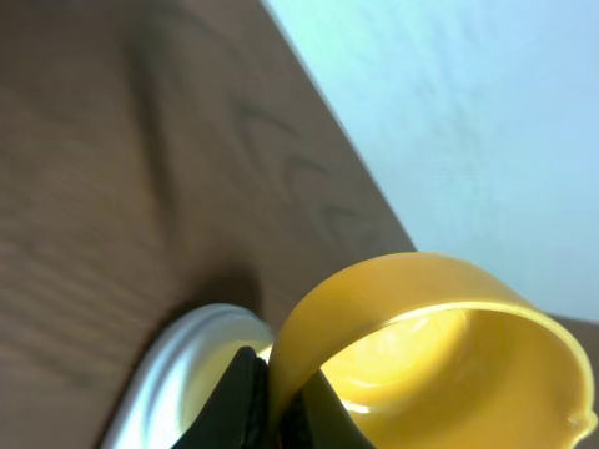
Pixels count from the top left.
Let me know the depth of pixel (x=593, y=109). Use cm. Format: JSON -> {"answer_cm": 37.5}
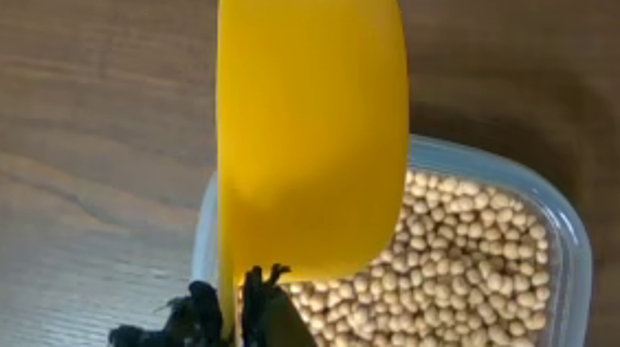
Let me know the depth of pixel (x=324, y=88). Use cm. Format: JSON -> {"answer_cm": 10.1}
